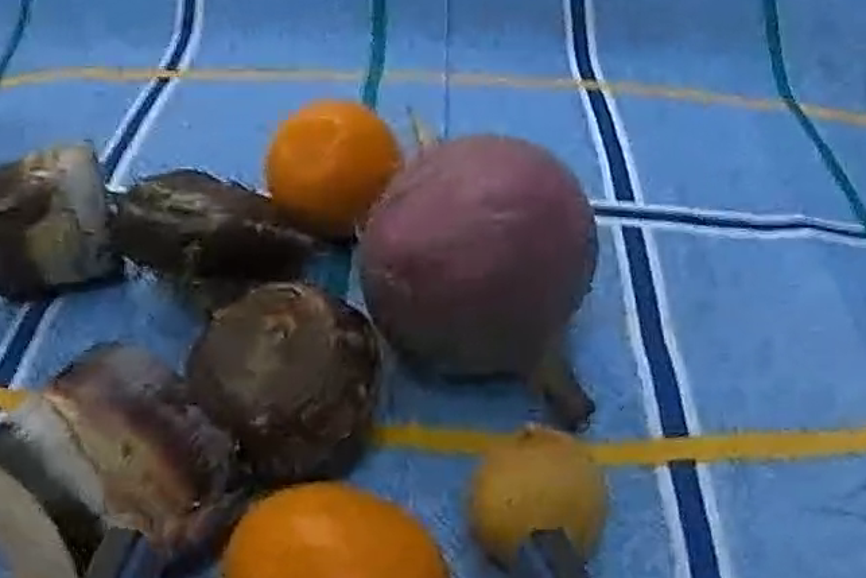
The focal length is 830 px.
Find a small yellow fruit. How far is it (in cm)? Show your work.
Pixel: (539, 483)
Edges: (467, 502), (608, 483)
Size in the image = sqrt((608 - 467)^2 + (502 - 483)^2) = 142 px
Physical size: about 2.5 cm
Distance from the camera = focal length * physical size / size in the image = 830 * 2.5 / 142 = 14.6 cm
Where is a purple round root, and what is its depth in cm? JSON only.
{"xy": [476, 256], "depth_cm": 14.8}
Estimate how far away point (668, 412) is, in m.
0.166
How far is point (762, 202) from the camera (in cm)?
21.5
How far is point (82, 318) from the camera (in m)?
0.203
